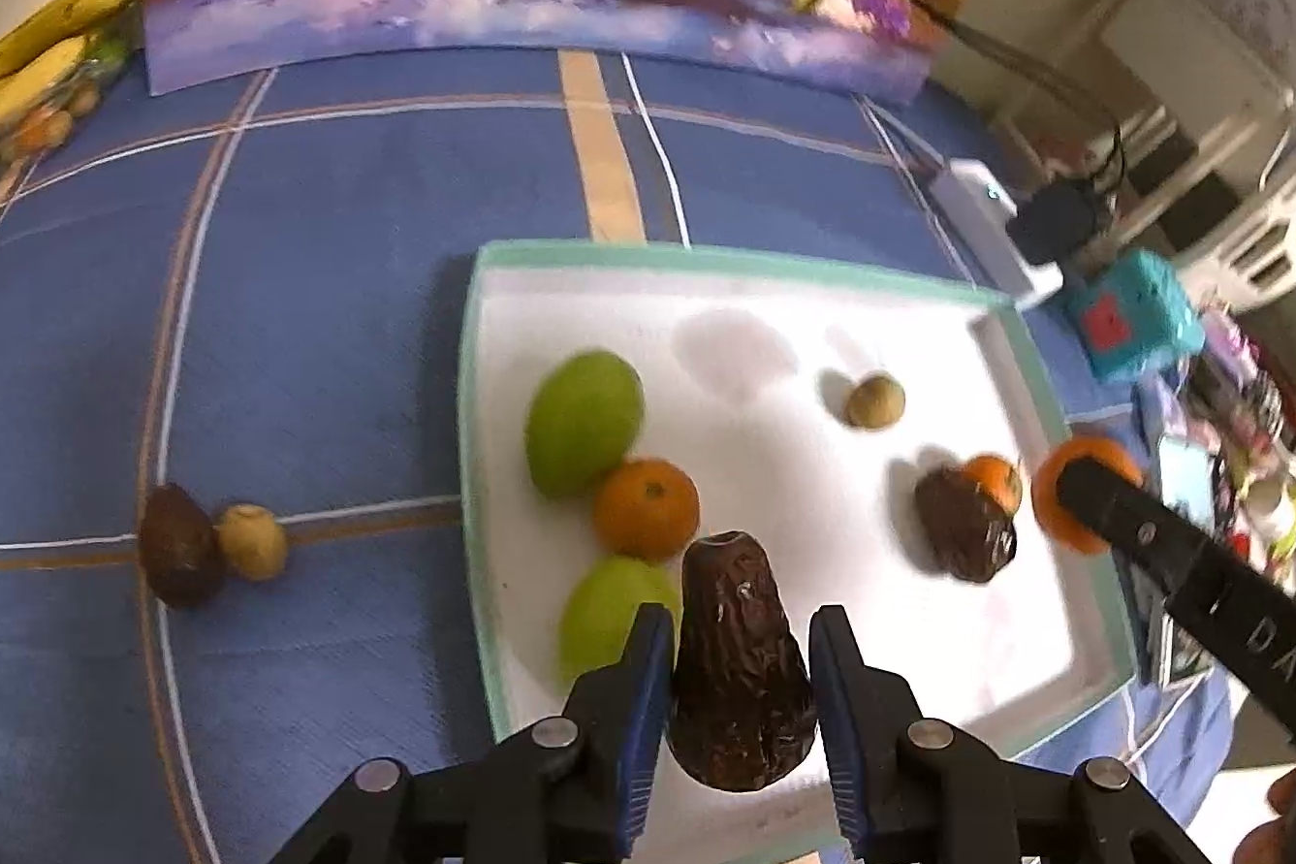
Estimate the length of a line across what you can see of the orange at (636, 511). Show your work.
True span ≈ 3.5 cm
Endpoints: (593, 511), (699, 511)
Span in the image = 699 - 593 = 106 px
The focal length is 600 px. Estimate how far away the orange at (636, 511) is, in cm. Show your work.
Depth = focal length · true span / span in the image = 600 · 3.5 / 106 = 19.8 cm
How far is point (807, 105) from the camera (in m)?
0.38
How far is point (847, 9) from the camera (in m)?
0.34
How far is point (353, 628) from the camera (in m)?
0.16
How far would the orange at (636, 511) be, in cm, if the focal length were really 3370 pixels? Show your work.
Depth = focal length · true span / span in the image = 3370 · 3.5 / 106 = 111.3 cm
